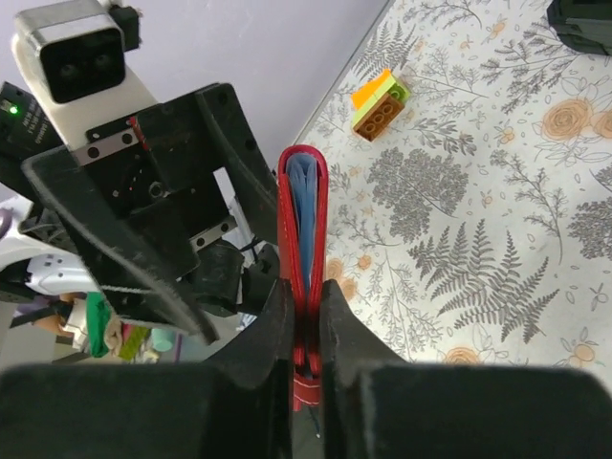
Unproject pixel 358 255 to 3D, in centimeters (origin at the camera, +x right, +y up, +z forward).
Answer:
(6.4, -3.2, 50.8)

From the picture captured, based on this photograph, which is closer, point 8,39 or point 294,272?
point 294,272

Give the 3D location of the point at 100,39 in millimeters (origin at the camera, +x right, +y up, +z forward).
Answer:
(-102, 95, 206)

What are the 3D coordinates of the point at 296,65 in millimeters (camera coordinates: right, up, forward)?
(-16, 294, 743)

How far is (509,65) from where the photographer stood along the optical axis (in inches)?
16.66

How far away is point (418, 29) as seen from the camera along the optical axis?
1.836ft

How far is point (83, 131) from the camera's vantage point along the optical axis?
22.2 centimetres

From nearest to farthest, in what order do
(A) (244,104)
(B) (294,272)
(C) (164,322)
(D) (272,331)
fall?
(D) (272,331) < (B) (294,272) < (C) (164,322) < (A) (244,104)

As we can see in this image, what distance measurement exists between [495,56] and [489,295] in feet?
0.854

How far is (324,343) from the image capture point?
0.088 metres

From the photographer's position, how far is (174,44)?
65.9 centimetres

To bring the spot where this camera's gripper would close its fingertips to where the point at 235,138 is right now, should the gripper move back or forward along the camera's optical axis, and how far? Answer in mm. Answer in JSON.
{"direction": "forward", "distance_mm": 100}

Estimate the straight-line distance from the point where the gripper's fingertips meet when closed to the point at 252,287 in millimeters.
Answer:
420

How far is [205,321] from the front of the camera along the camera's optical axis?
0.194 metres

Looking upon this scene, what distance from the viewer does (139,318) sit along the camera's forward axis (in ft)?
0.754

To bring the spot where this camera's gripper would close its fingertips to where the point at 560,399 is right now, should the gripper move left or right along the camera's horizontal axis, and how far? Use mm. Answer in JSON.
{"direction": "right", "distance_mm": 19}

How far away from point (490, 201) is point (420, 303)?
0.120m

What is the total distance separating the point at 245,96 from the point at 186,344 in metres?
0.480

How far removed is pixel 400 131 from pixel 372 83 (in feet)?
0.264

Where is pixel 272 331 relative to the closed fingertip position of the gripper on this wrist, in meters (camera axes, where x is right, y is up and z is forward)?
(-0.009, -0.003, -0.057)

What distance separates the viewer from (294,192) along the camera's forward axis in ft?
0.445

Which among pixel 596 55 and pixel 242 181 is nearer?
pixel 242 181

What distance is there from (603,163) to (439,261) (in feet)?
0.526

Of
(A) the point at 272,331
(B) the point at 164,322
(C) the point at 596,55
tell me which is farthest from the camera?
(C) the point at 596,55

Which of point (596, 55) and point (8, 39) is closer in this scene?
point (596, 55)

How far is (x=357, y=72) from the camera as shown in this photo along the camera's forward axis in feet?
2.118

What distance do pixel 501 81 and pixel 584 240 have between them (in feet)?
0.642
